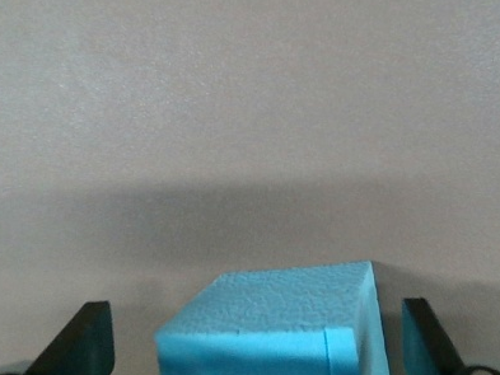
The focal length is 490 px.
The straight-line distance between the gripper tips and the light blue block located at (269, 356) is 4cm.
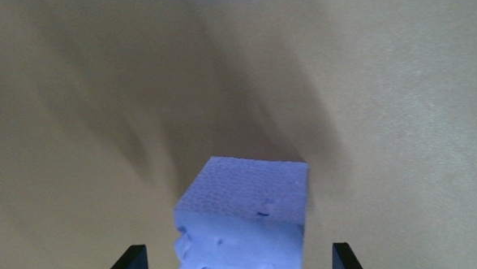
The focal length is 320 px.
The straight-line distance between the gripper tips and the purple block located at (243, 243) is 3cm.
